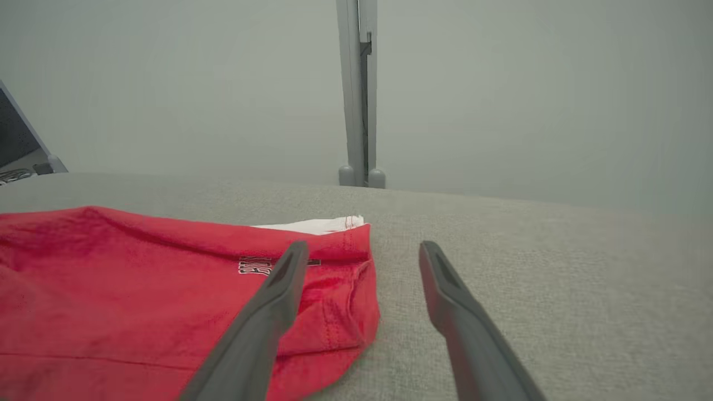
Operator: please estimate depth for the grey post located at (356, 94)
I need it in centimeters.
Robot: I'd say 56.4 cm.
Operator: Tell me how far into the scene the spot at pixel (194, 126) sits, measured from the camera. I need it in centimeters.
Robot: About 68.3 cm from the camera.
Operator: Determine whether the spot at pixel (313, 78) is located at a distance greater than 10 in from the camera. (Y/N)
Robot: Y
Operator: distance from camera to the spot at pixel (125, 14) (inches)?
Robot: Roughly 21.6 in from the viewpoint.
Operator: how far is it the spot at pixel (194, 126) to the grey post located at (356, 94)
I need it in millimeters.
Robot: 425 mm
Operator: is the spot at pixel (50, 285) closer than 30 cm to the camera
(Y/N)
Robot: Y
